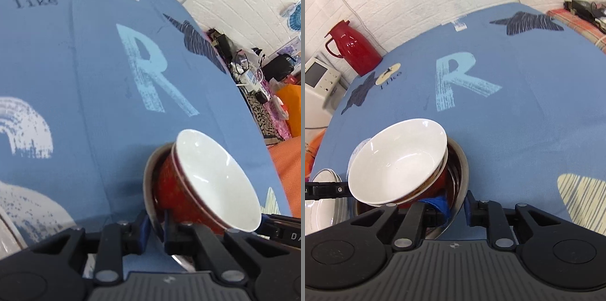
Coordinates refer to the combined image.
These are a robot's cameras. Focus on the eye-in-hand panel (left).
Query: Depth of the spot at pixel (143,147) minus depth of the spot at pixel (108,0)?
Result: about -0.129 m
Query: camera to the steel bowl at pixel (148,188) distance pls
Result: about 0.156 m
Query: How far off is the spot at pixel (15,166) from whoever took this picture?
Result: about 0.163 m
